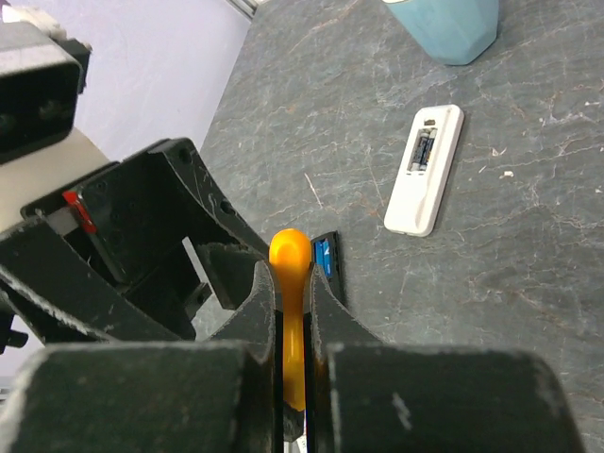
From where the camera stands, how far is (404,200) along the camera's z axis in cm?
35.5

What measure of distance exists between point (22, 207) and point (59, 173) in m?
0.023

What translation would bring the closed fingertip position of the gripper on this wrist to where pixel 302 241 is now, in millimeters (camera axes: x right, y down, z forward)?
(3, -13, -8)

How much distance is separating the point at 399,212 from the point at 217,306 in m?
0.317

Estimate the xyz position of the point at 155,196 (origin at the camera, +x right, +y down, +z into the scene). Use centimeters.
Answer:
(-7.1, -1.5, 17.9)

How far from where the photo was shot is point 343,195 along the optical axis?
17.23 inches

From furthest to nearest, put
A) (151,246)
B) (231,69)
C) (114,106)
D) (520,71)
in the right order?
(231,69) > (114,106) > (520,71) > (151,246)

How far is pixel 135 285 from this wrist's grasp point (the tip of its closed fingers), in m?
0.076

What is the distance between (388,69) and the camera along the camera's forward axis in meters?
0.452

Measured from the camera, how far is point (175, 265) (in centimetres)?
20.1

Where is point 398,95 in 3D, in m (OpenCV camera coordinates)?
(0.114, -0.152, 0.426)

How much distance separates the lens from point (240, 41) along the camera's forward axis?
851 mm

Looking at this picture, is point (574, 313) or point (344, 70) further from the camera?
point (344, 70)

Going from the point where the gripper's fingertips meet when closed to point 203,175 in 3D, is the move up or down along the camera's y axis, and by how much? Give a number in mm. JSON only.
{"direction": "up", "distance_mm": 45}

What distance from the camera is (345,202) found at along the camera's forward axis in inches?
17.01

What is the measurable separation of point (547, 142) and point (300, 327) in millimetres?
277

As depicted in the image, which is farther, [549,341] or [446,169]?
[446,169]

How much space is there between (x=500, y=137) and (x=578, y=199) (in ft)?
0.284

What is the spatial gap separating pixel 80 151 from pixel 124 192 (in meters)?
0.029

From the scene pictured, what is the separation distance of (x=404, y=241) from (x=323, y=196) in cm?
13.4

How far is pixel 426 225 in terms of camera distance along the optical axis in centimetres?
33.5

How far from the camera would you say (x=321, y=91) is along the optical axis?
1.748ft

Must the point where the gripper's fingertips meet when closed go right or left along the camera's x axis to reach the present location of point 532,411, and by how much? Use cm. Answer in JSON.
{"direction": "right", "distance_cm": 2.2}

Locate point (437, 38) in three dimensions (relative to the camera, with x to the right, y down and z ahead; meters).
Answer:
(0.126, -0.174, 0.336)

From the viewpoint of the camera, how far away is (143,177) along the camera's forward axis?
0.173 metres

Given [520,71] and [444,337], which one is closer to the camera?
[444,337]

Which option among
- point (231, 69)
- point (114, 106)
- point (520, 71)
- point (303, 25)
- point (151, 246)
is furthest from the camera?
point (231, 69)
